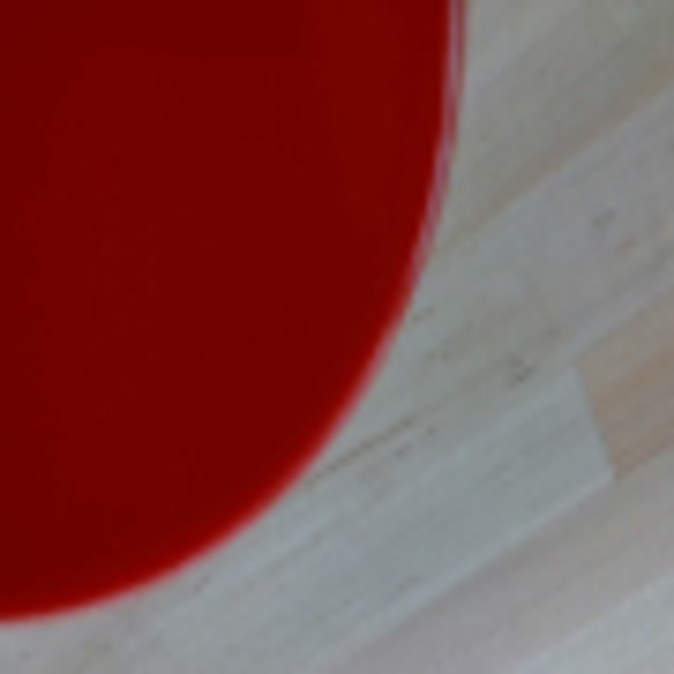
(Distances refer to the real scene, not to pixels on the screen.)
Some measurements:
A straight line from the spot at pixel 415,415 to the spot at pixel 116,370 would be 4.3 inches long.
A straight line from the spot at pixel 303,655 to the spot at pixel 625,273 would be 4.1 inches long.
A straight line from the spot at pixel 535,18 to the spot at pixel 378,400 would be 2.6 inches long.
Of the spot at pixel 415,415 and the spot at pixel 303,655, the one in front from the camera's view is the spot at pixel 415,415.
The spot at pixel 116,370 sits 3.6 inches from the camera.
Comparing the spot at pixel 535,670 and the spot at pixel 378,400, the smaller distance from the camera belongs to the spot at pixel 378,400.
